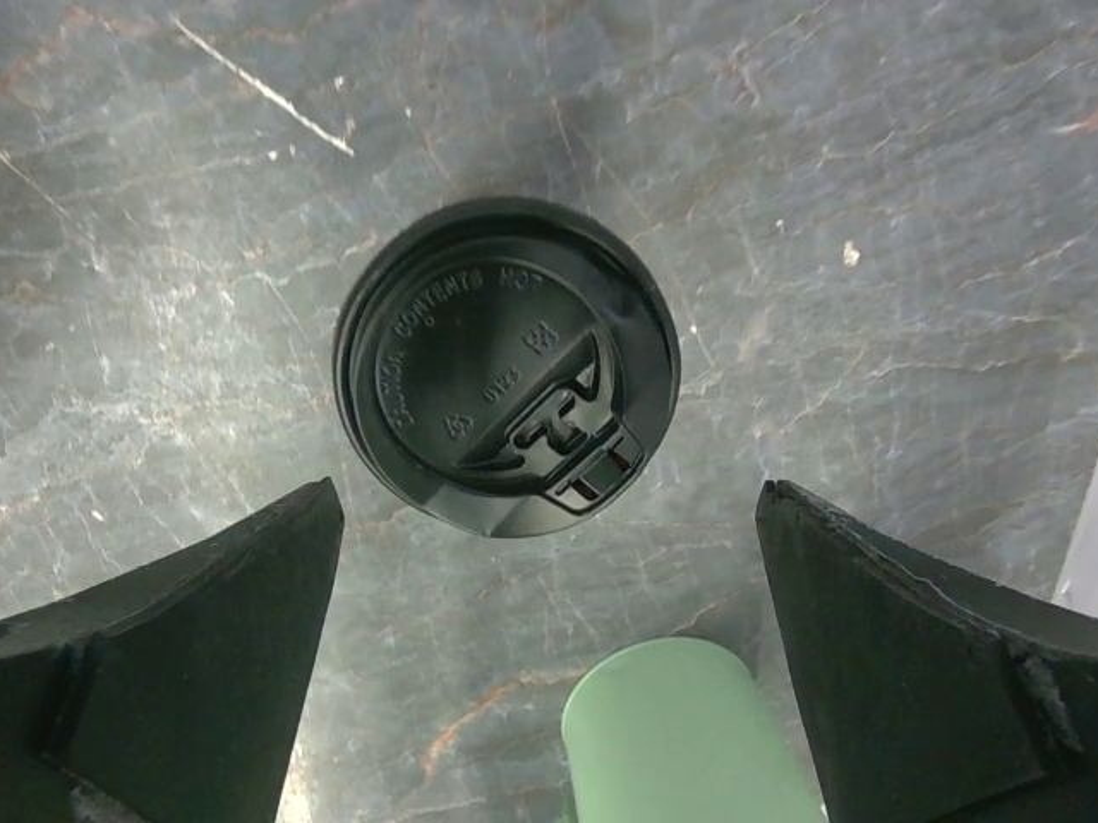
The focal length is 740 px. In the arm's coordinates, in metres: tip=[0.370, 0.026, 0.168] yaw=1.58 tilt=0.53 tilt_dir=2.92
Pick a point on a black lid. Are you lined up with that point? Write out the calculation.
Black lid: pixel (506, 367)
Going straight down, the gripper lands at: (529, 425)
Error right in the image ≈ -0.005 m
Error up in the image ≈ 0.015 m
Image right, in the arm's axes = (cos(yaw), sin(yaw)) = (cos(1.58), sin(1.58)) = (-0.009, 1.000)
Image up, in the arm's axes = (-sin(yaw), cos(yaw)) = (-1.000, -0.009)
Move = error right * image right + error up * image up = -0.005 * (-0.009, 1.000) + 0.015 * (-1.000, -0.009) = (-0.015, -0.005) m
New position = tip + move = (0.370, 0.026) + (-0.015, -0.005) = (0.355, 0.021) m
Distance to move = sqrt((-0.015)^2 + (-0.005)^2) = 0.016 m
Lined up (within 0.02 m)? 0.016 < 0.02, so yes
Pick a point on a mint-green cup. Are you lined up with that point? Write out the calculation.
Mint-green cup: pixel (678, 750)
Going straight down, the gripper lands at: (529, 425)
Error right in the image ≈ 0.068 m
Error up in the image ≈ -0.178 m
Image right, in the arm's axes = (cos(yaw), sin(yaw)) = (cos(1.58), sin(1.58)) = (-0.009, 1.000)
Image up, in the arm's axes = (-sin(yaw), cos(yaw)) = (-1.000, -0.009)
Move = error right * image right + error up * image up = 0.068 * (-0.009, 1.000) + (-0.178) * (-1.000, -0.009) = (0.177, 0.070) m
New position = tip + move = (0.370, 0.026) + (0.177, 0.070) = (0.547, 0.096) m
Distance to move = sqrt(0.177^2 + 0.070^2) = 0.190 m
Lined up (within 0.02 m)? 0.190 >= 0.02, so no
